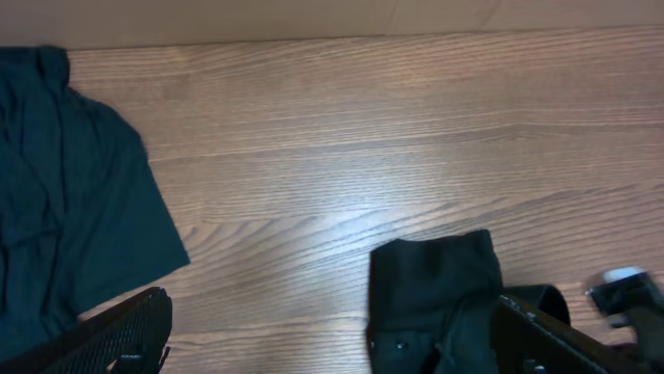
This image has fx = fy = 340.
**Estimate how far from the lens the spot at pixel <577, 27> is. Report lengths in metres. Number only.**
0.523

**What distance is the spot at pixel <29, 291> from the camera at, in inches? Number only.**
14.0

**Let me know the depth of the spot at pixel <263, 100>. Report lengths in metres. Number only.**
0.456

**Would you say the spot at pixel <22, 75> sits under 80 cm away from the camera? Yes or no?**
yes

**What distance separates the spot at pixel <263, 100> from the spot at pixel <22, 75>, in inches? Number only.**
11.7

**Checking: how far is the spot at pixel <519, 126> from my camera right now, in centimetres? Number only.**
47.9

